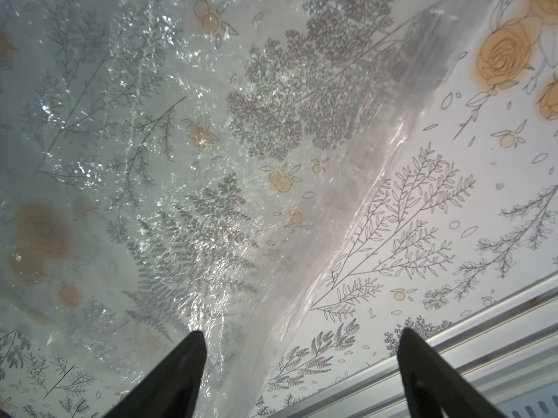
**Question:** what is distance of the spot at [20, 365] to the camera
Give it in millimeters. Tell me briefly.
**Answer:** From the viewpoint of this photo, the spot at [20, 365] is 256 millimeters away.

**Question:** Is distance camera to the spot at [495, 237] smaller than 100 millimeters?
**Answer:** Nope

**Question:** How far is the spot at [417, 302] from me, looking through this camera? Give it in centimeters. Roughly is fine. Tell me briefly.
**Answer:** Looking through the camera, the spot at [417, 302] is about 17 centimeters away.

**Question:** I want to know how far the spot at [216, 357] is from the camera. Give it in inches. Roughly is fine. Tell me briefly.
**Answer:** The spot at [216, 357] sits 9 inches from the camera.

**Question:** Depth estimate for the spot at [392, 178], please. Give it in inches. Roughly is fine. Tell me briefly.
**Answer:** The z-distance from the camera to the spot at [392, 178] is 6 inches.

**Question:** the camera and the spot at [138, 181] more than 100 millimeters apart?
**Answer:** Yep

